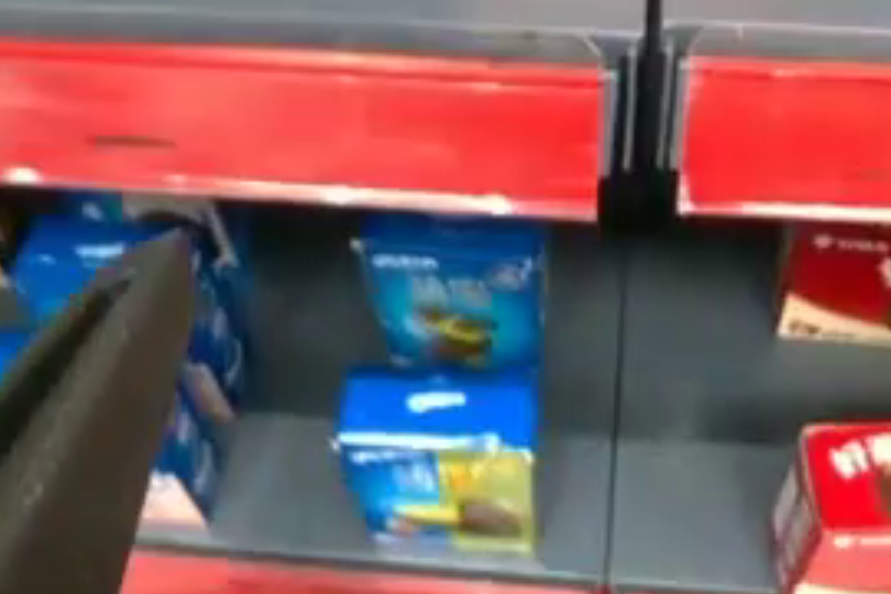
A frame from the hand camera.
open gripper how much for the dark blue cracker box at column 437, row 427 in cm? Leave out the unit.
9.8
